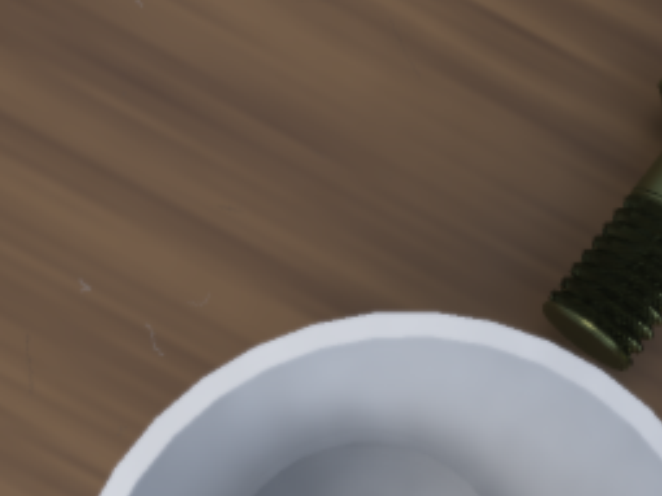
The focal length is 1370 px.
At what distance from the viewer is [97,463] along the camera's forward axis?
0.833 ft

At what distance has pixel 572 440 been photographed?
190 millimetres

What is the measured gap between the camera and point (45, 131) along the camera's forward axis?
26.3 centimetres

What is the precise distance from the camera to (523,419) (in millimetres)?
197

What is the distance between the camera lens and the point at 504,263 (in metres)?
0.262
